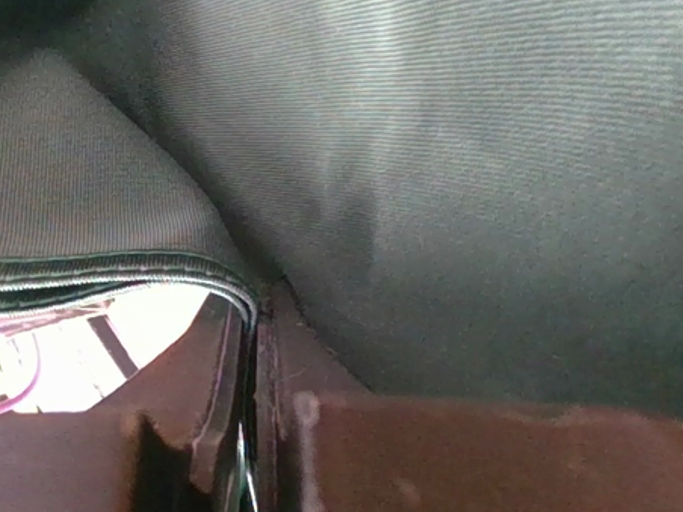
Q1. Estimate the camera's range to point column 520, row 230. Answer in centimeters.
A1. The depth is 9.6 cm.

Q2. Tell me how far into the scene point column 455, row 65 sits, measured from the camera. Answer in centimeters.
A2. 9.0 cm from the camera.

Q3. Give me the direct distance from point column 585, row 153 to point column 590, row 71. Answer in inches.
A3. I get 0.4 in.

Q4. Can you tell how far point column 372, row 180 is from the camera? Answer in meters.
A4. That's 0.114 m.

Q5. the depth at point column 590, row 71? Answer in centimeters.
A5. About 7.7 cm from the camera.

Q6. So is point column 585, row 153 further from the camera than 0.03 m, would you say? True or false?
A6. True

